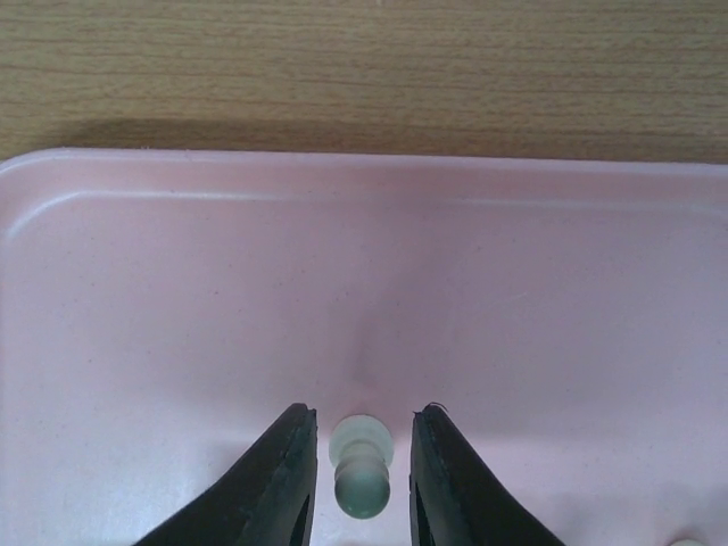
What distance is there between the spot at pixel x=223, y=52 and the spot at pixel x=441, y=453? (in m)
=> 0.107 m.
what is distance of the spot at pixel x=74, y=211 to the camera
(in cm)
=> 11.0 cm.
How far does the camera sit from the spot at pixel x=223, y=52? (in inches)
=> 4.5 in.
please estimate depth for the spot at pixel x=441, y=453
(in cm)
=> 7.0 cm.
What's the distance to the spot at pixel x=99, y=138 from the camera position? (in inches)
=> 4.5 in.
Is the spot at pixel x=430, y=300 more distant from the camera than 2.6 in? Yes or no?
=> Yes.
